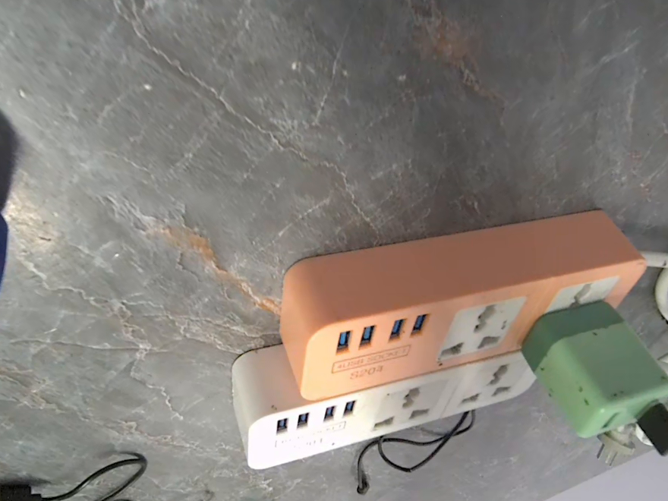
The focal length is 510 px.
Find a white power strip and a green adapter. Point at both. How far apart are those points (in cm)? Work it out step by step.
White power strip: at (294, 433), depth ≈ 22.7 cm
Green adapter: at (593, 371), depth ≈ 20.8 cm
Offset in the image plane ≈ 12.6 cm
Depth offset = 22.7 - 20.8 = 1.9 cm
Distance = sqrt(offset in the image plane^2 + depth offset^2) = sqrt(12.6^2 + 1.9^2) = 12.7 cm
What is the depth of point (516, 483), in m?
0.563
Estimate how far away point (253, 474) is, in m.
0.319
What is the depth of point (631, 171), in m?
0.225
